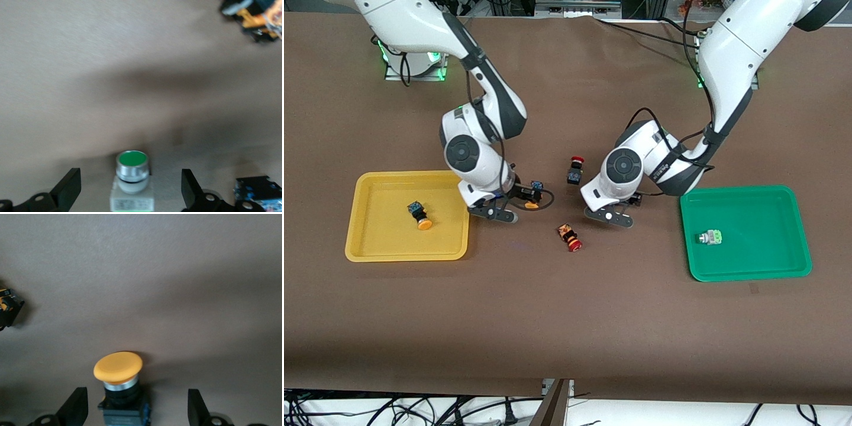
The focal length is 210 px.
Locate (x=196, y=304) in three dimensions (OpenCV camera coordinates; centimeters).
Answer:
(4.3, -1.2, 16.5)

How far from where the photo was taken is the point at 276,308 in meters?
0.153

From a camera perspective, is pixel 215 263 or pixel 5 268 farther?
pixel 5 268

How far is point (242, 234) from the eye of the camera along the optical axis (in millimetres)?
145

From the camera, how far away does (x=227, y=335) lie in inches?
6.55

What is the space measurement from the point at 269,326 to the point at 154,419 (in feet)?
0.436

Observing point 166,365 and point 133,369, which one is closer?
point 133,369

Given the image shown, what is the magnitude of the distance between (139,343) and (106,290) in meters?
0.052

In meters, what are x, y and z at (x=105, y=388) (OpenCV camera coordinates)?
(-0.027, 0.053, 0.167)

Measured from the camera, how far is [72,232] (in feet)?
0.560

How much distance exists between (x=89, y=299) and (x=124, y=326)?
37mm

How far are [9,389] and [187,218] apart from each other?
9.42 inches

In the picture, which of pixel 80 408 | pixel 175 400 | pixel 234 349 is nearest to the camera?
pixel 80 408

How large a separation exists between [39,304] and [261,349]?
0.192 meters

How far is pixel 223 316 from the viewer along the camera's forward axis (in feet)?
0.535

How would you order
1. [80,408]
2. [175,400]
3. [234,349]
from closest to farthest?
[80,408], [234,349], [175,400]

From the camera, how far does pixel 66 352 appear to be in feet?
0.667

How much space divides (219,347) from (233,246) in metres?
0.079

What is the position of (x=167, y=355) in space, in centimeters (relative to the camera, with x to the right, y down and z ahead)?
(2.3, 3.1, 18.2)

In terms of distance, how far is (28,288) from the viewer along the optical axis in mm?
194

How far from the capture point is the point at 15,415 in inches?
9.46

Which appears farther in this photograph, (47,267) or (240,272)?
(47,267)

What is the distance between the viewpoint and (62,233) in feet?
0.567
